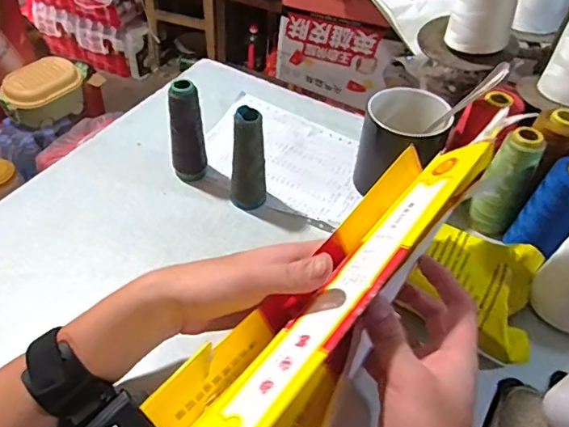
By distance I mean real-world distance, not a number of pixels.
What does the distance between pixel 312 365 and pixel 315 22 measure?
80.4cm

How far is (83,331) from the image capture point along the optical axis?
31.5cm

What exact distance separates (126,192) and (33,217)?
98 mm

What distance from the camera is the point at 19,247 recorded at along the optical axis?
463 millimetres

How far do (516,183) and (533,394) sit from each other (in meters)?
0.187

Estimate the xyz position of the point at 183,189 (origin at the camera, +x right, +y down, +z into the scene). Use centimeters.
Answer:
(-11.2, -2.6, 53.6)

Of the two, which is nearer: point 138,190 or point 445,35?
point 138,190

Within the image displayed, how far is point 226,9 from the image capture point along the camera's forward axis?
1.891 m

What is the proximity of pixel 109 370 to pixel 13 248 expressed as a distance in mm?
209

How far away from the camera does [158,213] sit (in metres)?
0.508

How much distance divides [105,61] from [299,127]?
1.670 meters

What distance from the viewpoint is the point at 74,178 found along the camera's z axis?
1.743 ft

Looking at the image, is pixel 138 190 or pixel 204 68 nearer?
pixel 138 190

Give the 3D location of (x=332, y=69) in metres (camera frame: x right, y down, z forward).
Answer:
(0.091, -0.281, 0.984)

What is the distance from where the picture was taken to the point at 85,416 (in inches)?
12.48

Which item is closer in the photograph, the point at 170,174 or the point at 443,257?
the point at 443,257

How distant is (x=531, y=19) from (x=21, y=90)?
1.297m

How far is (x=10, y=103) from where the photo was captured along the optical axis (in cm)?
136.9

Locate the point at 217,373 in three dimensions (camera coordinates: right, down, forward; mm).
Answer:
(-46, 109, 335)

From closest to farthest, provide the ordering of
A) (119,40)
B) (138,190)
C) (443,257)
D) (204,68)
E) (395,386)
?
(395,386)
(443,257)
(138,190)
(204,68)
(119,40)

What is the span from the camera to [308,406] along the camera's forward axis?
0.311 meters

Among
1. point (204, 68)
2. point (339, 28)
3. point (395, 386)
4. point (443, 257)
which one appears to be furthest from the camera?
point (339, 28)

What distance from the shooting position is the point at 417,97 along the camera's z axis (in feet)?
1.739
